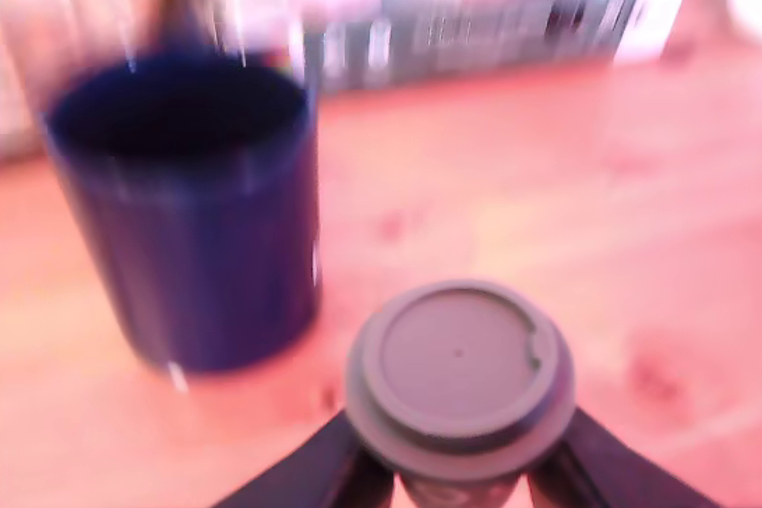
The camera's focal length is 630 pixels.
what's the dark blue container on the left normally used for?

It looks like a cup or mug, normally used for holding drinks.

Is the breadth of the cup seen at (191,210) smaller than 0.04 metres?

no

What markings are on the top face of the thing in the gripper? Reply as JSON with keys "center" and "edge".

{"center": "small dot", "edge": "raised ring with a small notch on the right"}

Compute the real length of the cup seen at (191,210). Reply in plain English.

The overall length of the cup seen at (191,210) works out to 0.116 metres.

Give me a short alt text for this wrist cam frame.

A gripper holds a small round-topped object near a dark blue cup on a wooden table.

